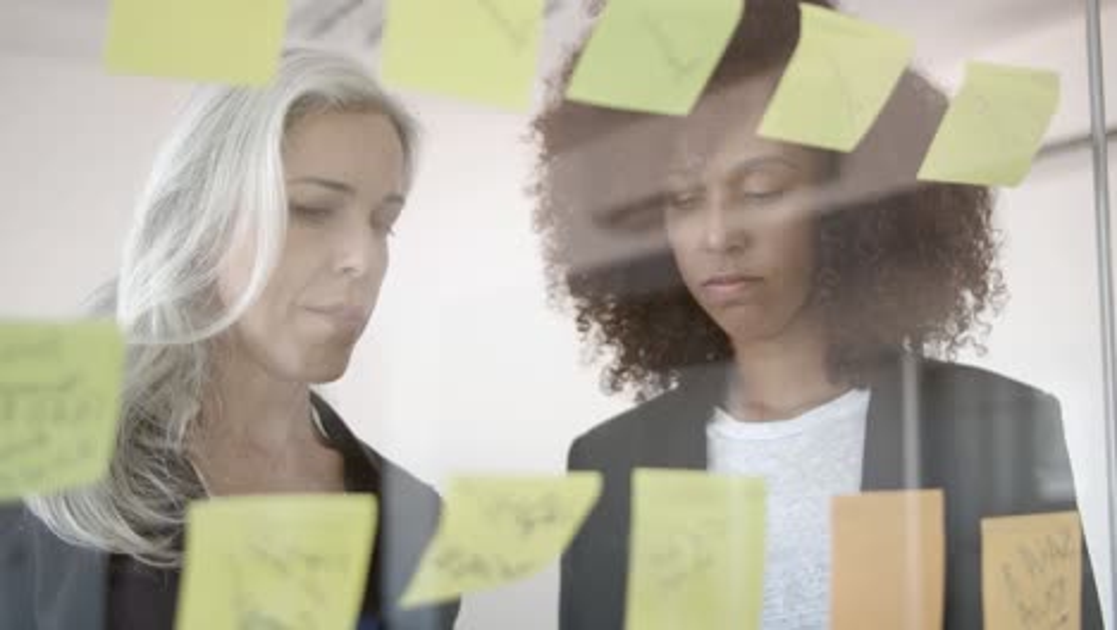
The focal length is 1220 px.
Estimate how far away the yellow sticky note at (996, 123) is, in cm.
92.4
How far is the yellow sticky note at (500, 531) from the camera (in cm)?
68.4
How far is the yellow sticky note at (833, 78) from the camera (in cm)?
82.1
